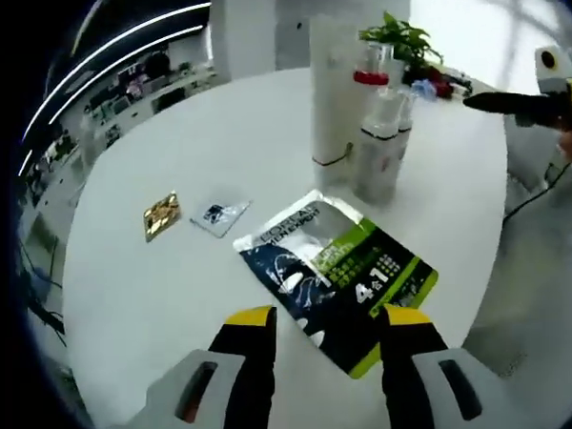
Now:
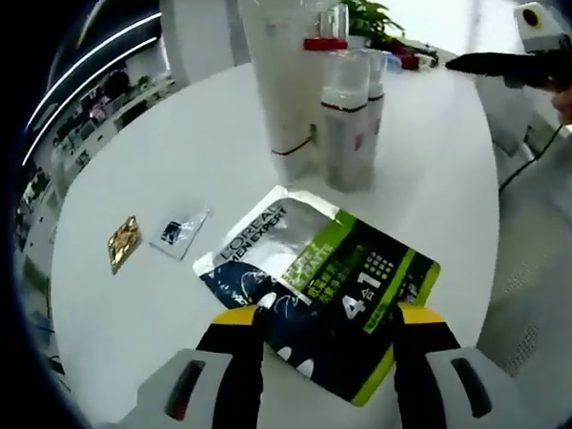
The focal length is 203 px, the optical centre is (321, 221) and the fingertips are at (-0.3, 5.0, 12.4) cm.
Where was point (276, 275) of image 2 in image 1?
[306, 260]
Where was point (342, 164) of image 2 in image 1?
[370, 181]
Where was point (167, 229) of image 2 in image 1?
[210, 210]
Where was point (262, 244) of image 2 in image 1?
[297, 234]
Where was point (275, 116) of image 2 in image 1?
[322, 134]
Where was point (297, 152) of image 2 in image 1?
[334, 164]
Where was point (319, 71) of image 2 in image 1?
[363, 101]
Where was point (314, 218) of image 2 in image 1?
[341, 221]
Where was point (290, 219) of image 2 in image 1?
[322, 218]
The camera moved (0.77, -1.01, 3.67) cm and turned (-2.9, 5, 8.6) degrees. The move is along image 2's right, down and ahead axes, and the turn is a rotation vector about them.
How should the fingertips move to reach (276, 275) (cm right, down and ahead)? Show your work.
Same point in image 1: (306, 260)
Lens distortion: too large to triangulate
Depth ≈ 13.5 cm
Right of the camera ≈ -3.1 cm
Down from the camera ≈ 3.8 cm
Offset = (right, down, depth) - fingertips = (-3.1, 3.8, 13.5) - (-0.3, 5.0, 12.4) = (-2.8, -1.2, 1.1) cm
Would the fingertips close on that exact spot? maybe
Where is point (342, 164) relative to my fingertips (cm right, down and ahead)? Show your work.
Same point in image 1: (370, 181)
Lens distortion: small
Without the rotation = (370, 181) rotated by (2.9, -5, -8.6) degrees = (345, 165)
Disparity in x = 345 - 342 = 3 px, too small to triangulate
Depth ≈ 16.0 cm
Right of the camera ≈ 1.7 cm
Down from the camera ≈ -4.7 cm
Offset = (right, down, depth) - fingertips = (1.7, -4.7, 16.0) - (-0.3, 5.0, 12.4) = (2.0, -9.7, 3.6) cm
Would the fingertips close on that exact spot? no
